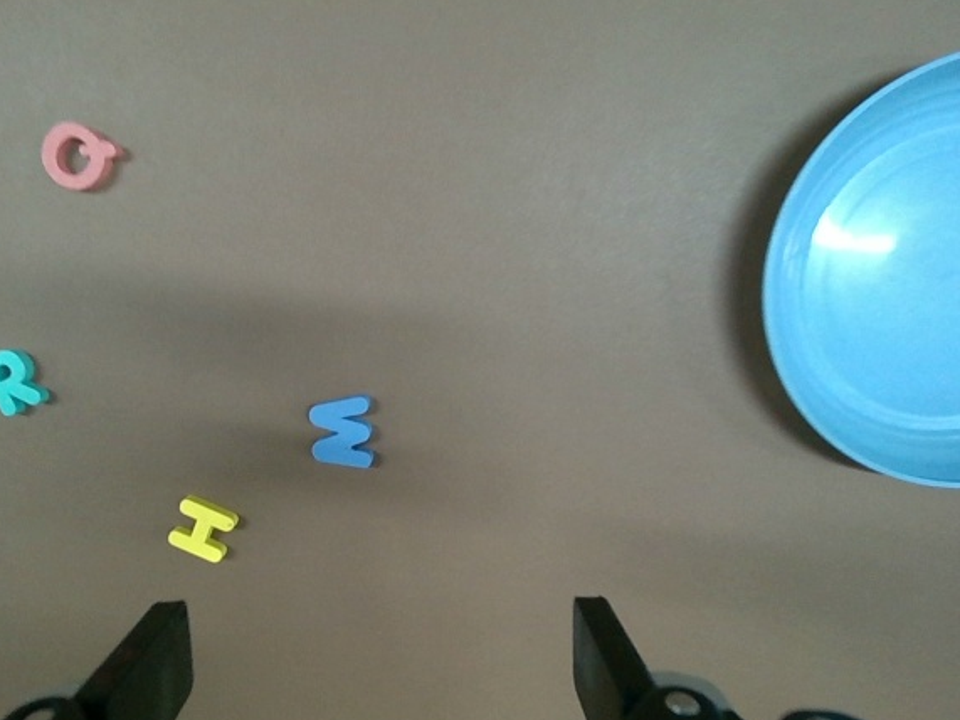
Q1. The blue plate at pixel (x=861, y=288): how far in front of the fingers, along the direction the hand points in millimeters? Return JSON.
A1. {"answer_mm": 155}

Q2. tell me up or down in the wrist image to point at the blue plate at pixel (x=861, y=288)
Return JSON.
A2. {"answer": "up"}

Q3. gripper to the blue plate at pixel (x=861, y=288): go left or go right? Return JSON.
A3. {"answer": "right"}

